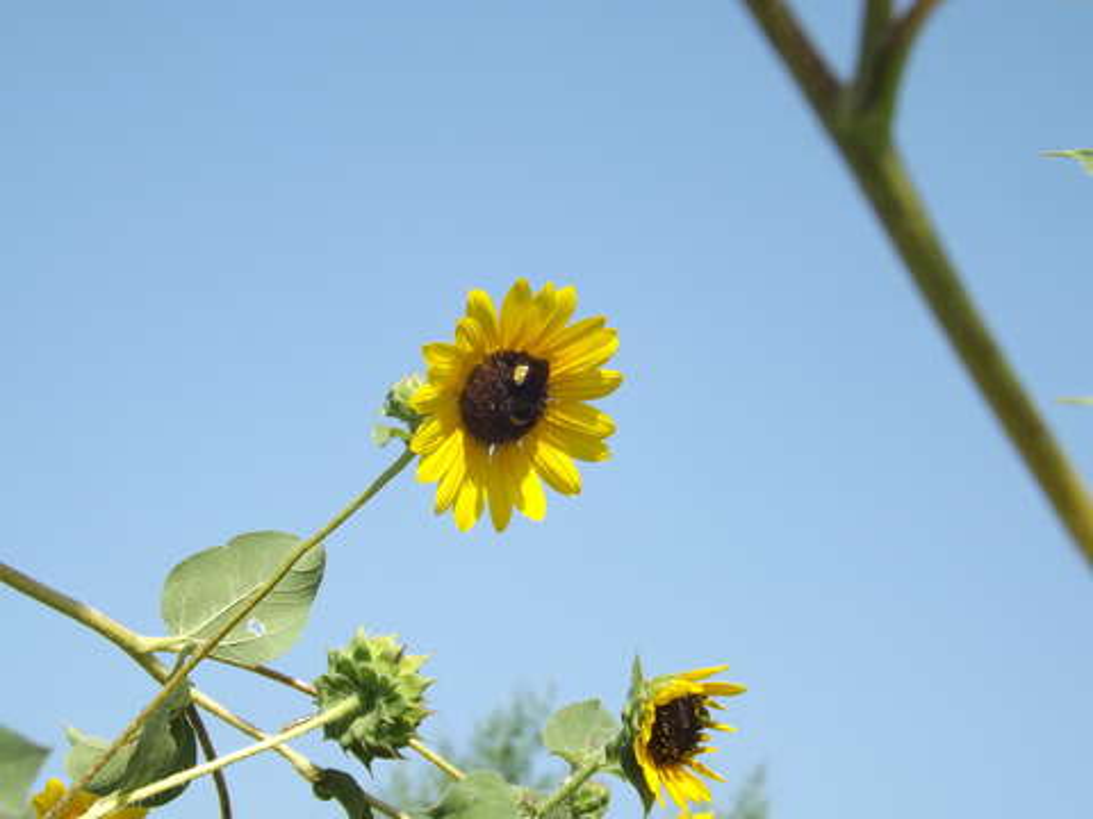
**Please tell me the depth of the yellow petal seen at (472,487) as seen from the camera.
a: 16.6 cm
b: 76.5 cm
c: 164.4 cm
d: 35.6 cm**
b

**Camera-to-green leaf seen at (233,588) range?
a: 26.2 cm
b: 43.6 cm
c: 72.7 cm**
c

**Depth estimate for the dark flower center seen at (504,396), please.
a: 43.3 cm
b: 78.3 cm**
b

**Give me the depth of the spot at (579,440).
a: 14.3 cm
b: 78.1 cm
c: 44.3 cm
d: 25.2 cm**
b

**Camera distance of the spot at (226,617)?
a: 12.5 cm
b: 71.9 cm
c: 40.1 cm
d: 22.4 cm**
b

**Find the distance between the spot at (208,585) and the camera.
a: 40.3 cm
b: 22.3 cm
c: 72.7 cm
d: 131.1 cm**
c

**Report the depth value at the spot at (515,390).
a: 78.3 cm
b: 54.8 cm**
a

